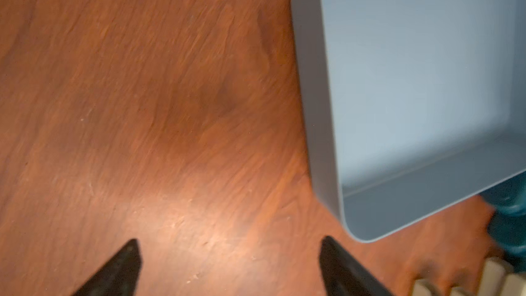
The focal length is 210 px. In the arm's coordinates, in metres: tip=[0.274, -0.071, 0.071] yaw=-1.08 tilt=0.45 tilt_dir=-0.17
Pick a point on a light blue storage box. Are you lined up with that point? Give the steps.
Light blue storage box: at (310, 96)
Spot straight below the gripper: (210, 186)
Error right in the image: about 0.069 m
Error up in the image: about 0.061 m
Image right, in the arm's axes = (cos(yaw), sin(yaw)) = (cos(-1.08), sin(-1.08)) = (0.471, -0.882)
Image up, in the arm's axes = (-sin(yaw), cos(yaw)) = (0.882, 0.471)
Move = error right * image right + error up * image up = 0.069 * (0.471, -0.882) + 0.061 * (0.882, 0.471) = (0.086, -0.032) m
Goal = tip + move = (0.274, -0.071) + (0.086, -0.032) = (0.360, -0.103) m
Length of the move = sqrt(0.086^2 + (-0.032)^2) = 0.092 m
Lined up (within 0.02 m)? 0.092 >= 0.02, so no
